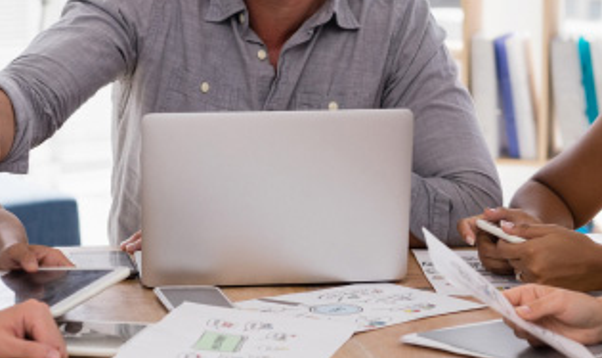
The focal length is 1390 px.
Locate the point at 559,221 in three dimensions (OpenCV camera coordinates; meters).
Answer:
(0.42, 0.07, 2.33)

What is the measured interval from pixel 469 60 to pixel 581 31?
44 centimetres

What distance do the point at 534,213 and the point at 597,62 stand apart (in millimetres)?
1733

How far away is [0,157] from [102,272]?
28 cm

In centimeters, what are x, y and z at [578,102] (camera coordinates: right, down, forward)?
(77, -21, 394)

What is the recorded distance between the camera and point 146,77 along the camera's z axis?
7.86 ft

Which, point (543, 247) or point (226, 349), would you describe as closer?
point (226, 349)

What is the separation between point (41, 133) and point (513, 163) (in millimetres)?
2032

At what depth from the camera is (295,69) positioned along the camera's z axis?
7.83 ft

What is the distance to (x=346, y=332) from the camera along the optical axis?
5.39 feet

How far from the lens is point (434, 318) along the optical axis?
1745mm

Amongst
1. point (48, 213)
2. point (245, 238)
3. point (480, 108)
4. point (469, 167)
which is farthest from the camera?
point (480, 108)

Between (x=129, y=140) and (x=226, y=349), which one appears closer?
(x=226, y=349)

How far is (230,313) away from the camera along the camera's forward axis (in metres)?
1.69

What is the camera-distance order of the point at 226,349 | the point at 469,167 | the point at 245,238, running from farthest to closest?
the point at 469,167
the point at 245,238
the point at 226,349

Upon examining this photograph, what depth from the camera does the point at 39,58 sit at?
7.28 ft

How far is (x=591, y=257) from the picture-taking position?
1911 millimetres

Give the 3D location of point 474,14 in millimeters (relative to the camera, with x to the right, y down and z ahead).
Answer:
(490, -466, 4001)

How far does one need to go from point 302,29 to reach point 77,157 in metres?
2.68

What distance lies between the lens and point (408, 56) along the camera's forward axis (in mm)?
2420

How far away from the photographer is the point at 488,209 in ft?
7.05

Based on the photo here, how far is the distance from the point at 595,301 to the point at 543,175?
32.8 inches
